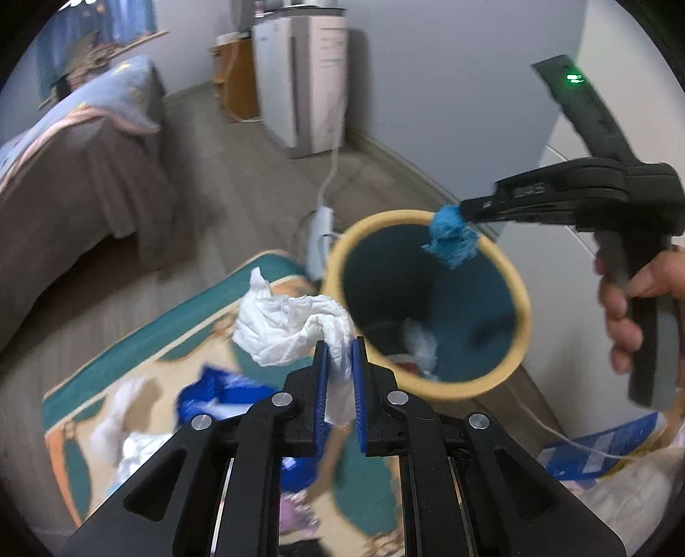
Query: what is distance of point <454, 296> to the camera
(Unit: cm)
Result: 42 cm.
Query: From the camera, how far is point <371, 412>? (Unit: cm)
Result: 7 cm.
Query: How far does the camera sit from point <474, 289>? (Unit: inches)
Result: 15 in.
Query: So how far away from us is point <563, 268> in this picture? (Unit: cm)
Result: 33 cm.
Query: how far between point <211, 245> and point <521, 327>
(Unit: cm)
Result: 73 cm.
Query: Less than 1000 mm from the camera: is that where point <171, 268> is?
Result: Yes.
